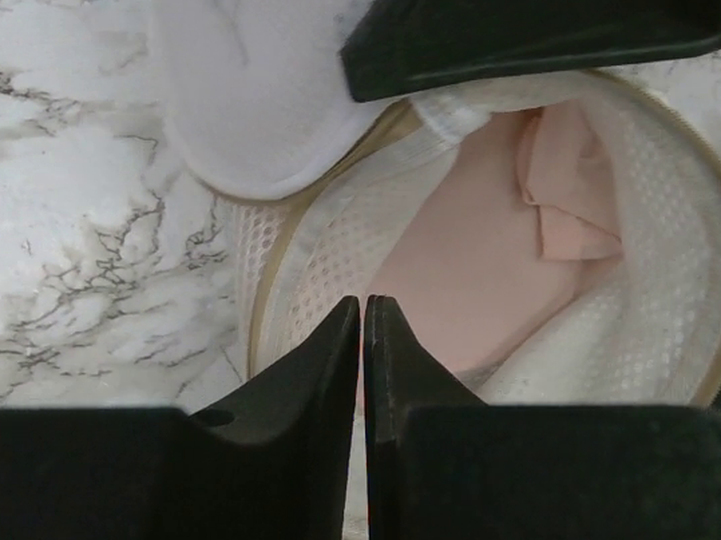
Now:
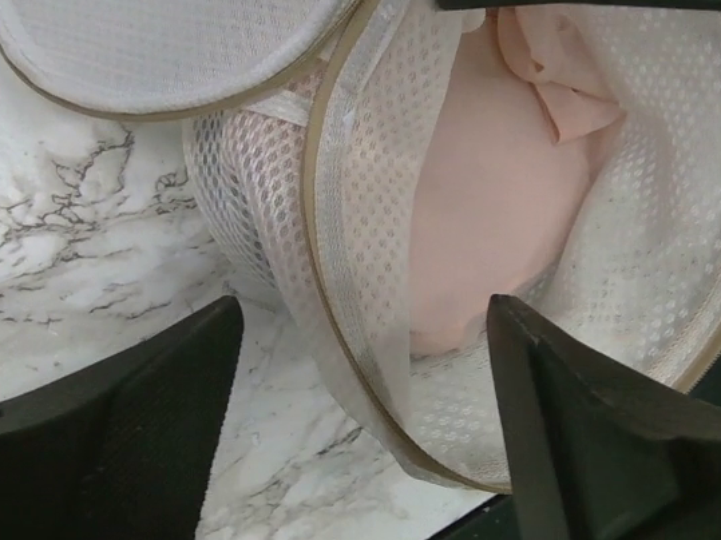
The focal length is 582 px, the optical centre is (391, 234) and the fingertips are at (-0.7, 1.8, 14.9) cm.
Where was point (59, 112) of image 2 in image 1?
[99, 187]
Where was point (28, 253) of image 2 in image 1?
[79, 313]
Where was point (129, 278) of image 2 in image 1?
[167, 330]
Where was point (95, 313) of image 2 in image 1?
[140, 363]
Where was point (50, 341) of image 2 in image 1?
[102, 391]
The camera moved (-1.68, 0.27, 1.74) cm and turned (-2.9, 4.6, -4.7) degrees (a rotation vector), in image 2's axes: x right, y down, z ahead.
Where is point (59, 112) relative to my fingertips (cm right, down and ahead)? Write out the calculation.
Match in image 1: (99, 187)
Lens distortion: small
Corrected for the turn = (99, 187) rotated by (2.9, -4.6, 4.7) degrees = (42, 127)
Disparity in x = 42 − 59 = -17 px
Pixels from centre = 42 − 391 = -349 px
Depth = (focal length × move right − pixels from centre × move ahead) / disparity = (582 × (-1.68) − (-349) × 1.74) / (-17) = (-977.76 − (-607.26)) / (-17) = -370.5 / (-17) = 21.8 cm
Right of the camera ≈ -12.6 cm
Down from the camera ≈ -4.6 cm
From the fingertips = (right, down, depth) − fingertips = (-12.6, -4.6, 21.8) − (-0.7, 1.8, 14.9) = (-11.9, -6.4, 6.9) cm
Between the fingers? no
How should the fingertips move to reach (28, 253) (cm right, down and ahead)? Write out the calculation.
Match in image 1: (79, 313)
Lens distortion: small
Corrected for the turn = (79, 313) rotated by (2.9, -4.6, 4.7) degrees = (13, 257)
Disparity in x = 13 − 28 = -15 px
Pixels from centre = 13 − 391 = -378 px
Depth = (focal length × move right − pixels from centre × move ahead) / disparity = (582 × (-1.68) − (-378) × 1.74) / (-15) = (-977.76 − (-657.72)) / (-15) = -320.04 / (-15) = 21.3 cm
Right of the camera = (x − centre x) × depth / focal length = (28 − 391) × 21.3 / 582 = -13.3 cm
Down from the camera = (y − centre y) × depth / focal length = (253 − 234) × 21.3 / 582 = 0.7 cm
From the fingertips = (right, down, depth) − fingertips = (-13.3, 0.7, 21.3) − (-0.7, 1.8, 14.9) = (-12.6, -1.1, 6.4) cm
Between the fingers? no
